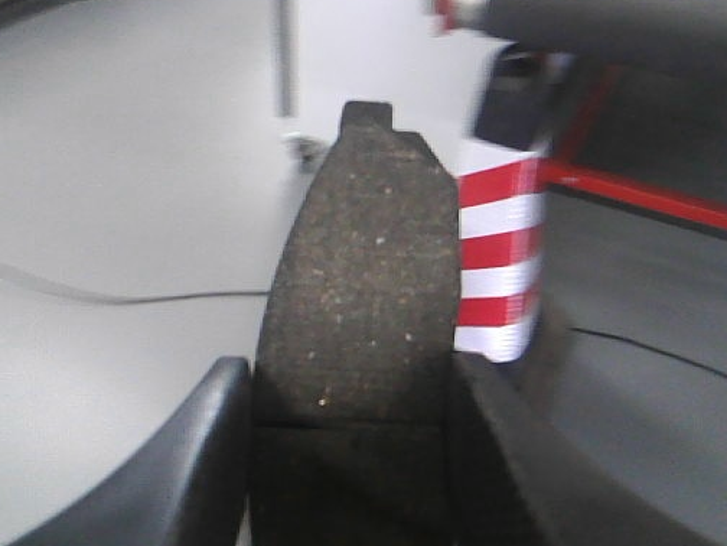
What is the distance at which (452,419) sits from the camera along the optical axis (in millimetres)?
117

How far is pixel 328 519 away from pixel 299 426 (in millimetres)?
16

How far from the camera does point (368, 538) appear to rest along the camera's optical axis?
122mm

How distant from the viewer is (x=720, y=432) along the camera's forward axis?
1329 millimetres

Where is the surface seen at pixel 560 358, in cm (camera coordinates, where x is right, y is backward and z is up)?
(37.9, -139.7, -16.4)

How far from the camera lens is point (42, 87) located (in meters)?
2.212

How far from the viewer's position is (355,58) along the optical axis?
1638 mm

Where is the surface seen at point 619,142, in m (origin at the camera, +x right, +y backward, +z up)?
(0.733, -2.038, 0.375)

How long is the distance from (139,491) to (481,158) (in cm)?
105.8

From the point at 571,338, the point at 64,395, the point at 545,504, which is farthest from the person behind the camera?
the point at 571,338

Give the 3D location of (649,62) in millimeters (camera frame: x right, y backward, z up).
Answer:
(346, -857, 255)

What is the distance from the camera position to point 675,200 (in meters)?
1.608

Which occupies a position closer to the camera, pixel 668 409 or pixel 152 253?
pixel 668 409

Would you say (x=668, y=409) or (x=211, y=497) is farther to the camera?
(x=668, y=409)

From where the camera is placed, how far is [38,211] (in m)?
1.746

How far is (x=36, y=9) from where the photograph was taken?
8.698ft

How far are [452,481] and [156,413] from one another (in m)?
1.275

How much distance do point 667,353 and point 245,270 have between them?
0.904m

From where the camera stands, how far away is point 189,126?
2060 millimetres

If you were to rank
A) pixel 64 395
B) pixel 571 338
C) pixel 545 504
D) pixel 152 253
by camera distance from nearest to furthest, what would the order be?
pixel 545 504 < pixel 64 395 < pixel 571 338 < pixel 152 253

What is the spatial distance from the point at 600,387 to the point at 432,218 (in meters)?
1.356

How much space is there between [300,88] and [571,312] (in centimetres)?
84.3

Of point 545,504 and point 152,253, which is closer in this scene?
point 545,504
